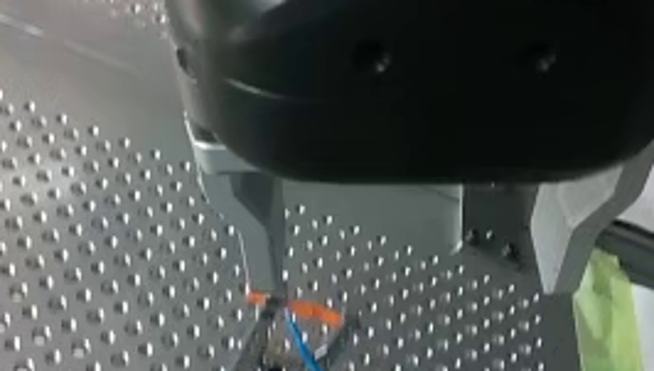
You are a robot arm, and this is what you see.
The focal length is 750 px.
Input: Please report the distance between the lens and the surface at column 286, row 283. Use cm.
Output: 45.3 centimeters
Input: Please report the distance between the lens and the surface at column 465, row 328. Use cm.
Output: 48.1 centimeters
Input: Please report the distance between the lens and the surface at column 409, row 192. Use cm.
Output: 55.1 centimeters
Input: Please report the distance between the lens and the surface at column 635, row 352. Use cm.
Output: 51.6 centimeters
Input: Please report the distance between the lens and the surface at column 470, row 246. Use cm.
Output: 53.2 centimeters
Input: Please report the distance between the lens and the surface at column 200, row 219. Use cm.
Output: 46.7 centimeters
